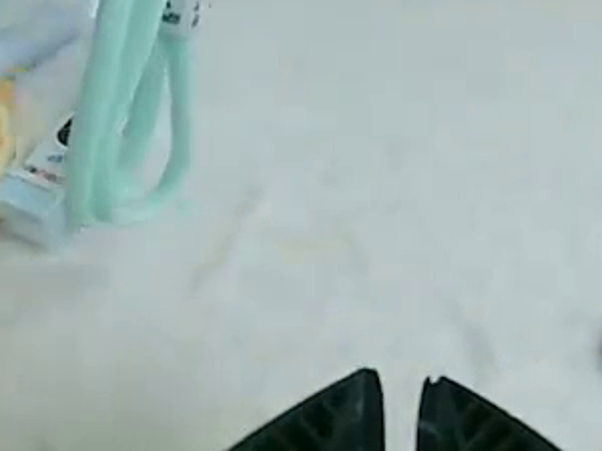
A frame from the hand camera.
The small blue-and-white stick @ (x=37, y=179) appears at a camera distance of 27 centimeters.
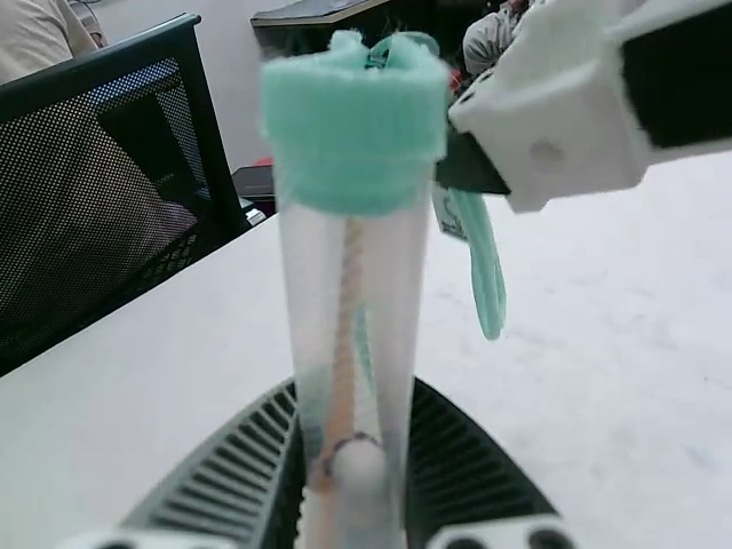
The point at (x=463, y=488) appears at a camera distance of 9 centimeters.
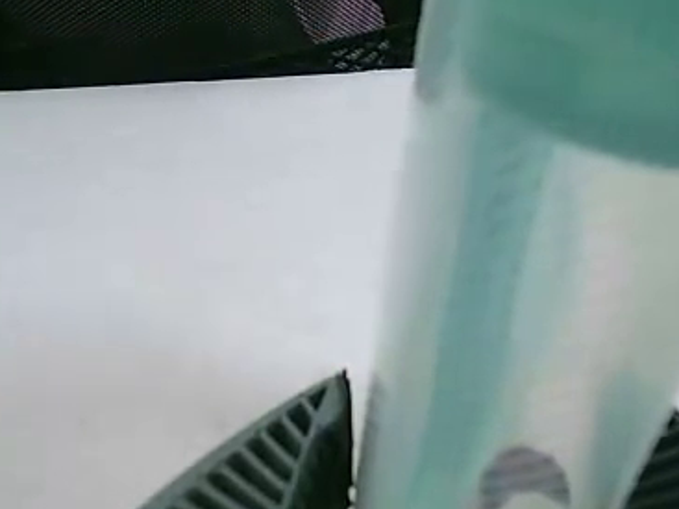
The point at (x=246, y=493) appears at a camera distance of 10 centimeters.
